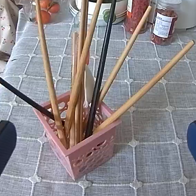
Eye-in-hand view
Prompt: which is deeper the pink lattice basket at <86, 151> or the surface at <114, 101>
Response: surface at <114, 101>

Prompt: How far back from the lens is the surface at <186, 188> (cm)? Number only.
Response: 27.3

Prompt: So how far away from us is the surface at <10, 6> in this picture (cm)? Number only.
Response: 56.9

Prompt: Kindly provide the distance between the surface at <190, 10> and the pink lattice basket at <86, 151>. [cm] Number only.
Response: 45.4

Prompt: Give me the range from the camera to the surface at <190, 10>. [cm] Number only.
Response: 48.7

